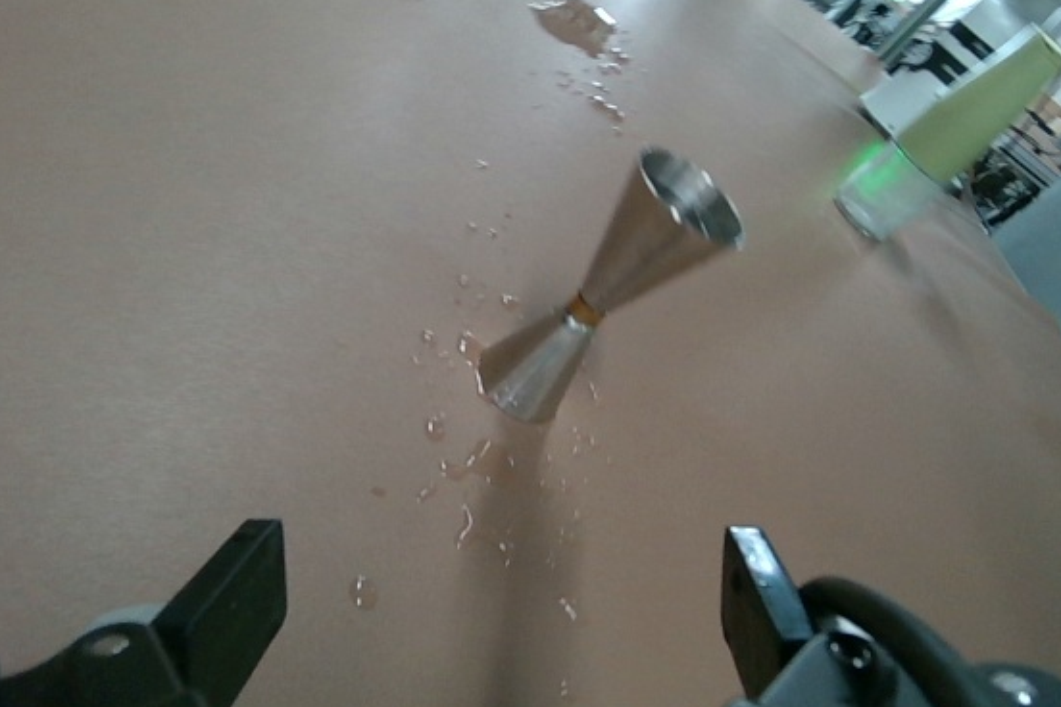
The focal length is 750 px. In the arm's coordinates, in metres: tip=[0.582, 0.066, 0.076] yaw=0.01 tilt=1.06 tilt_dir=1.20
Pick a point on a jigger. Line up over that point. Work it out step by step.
Jigger: at (604, 289)
Where the gripper would land: (365, 682)
Error right in the image ≈ 0.041 m
Error up in the image ≈ 0.123 m
Image right, in the arm's axes = (cos(yaw), sin(yaw)) = (cos(0.01), sin(0.01)) = (1.000, 0.010)
Image up, in the arm's axes = (-sin(yaw), cos(yaw)) = (-0.010, 1.000)
Move = error right × image right + error up × image up = 0.041 × (1.000, 0.010) + 0.123 × (-0.010, 1.000) = (0.040, 0.123) m
Goal = tip + move = (0.582, 0.066) + (0.040, 0.123) = (0.622, 0.189) m
Length of the move = √(0.040² + 0.123²) = 0.129 m
Lined up before the move (within 0.02 m)? 0.129 ≥ 0.02, so no
